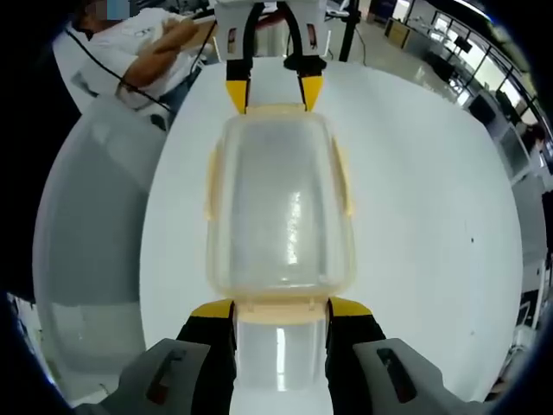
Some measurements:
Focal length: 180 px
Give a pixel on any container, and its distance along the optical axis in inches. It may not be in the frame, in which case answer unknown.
(281, 207), 7.1 inches
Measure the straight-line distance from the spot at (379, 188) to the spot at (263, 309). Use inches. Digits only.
8.9
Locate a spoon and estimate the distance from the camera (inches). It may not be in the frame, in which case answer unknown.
unknown
